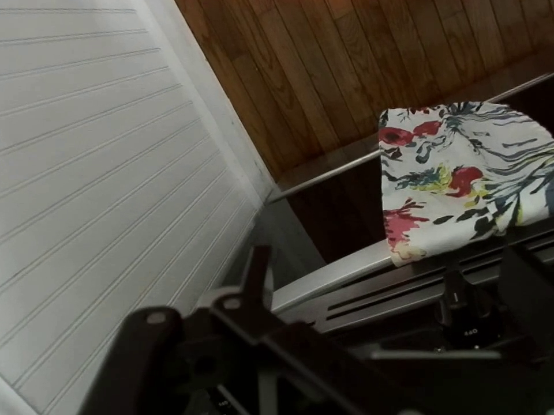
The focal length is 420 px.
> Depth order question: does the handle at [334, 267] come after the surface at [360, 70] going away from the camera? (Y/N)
N
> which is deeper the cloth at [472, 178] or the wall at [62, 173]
wall
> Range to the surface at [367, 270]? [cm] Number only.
42.9
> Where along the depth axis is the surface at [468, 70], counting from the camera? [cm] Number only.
103.1
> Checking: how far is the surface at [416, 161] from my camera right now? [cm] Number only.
53.8
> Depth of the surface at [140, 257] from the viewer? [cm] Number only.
69.1
